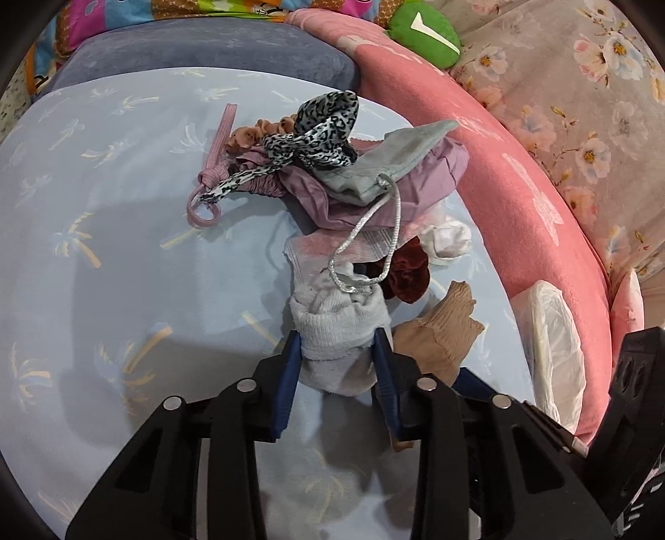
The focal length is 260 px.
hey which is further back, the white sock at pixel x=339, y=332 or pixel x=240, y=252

pixel x=240, y=252

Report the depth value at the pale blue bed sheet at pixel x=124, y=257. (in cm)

10.8

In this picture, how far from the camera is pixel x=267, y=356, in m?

0.124

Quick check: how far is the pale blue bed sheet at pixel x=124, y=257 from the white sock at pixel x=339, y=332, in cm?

12.7

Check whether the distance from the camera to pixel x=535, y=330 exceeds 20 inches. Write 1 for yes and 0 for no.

0

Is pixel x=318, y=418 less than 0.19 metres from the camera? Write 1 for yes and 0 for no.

1

